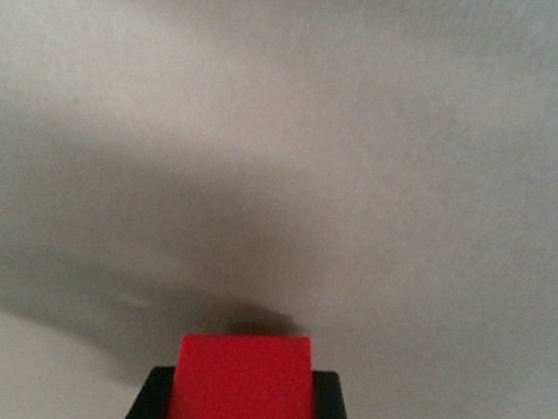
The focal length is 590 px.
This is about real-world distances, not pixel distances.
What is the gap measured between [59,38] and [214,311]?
7.8 cm

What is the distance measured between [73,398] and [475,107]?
141mm

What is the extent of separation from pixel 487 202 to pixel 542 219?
14 mm

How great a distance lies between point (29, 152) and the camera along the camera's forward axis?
0.424ft

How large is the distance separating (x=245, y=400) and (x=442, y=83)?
0.084m

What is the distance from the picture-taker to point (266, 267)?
5.76 inches

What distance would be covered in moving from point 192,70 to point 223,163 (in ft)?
0.072

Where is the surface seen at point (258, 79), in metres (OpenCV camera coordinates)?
(-0.004, -0.026, 0.118)

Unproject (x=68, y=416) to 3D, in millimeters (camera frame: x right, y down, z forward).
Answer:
(-66, 65, 182)

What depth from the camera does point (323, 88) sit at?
0.119 m

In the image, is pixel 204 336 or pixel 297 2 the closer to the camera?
pixel 297 2

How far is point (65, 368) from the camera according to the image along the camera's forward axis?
0.169 metres

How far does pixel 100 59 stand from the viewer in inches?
4.63

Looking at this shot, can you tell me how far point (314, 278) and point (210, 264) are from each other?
0.026 metres

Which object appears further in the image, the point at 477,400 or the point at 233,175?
the point at 477,400

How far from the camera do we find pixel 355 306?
0.151 metres

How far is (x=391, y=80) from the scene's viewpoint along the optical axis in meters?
0.117

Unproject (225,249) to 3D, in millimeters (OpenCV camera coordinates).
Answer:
(-13, 10, 143)

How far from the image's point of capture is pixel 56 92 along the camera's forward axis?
121mm

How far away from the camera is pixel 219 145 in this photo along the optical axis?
12.7 centimetres

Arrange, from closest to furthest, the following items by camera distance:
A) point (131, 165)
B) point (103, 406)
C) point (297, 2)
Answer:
point (297, 2) → point (131, 165) → point (103, 406)

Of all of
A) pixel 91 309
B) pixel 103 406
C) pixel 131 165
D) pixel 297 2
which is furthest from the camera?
pixel 103 406

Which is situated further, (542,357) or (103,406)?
(103,406)
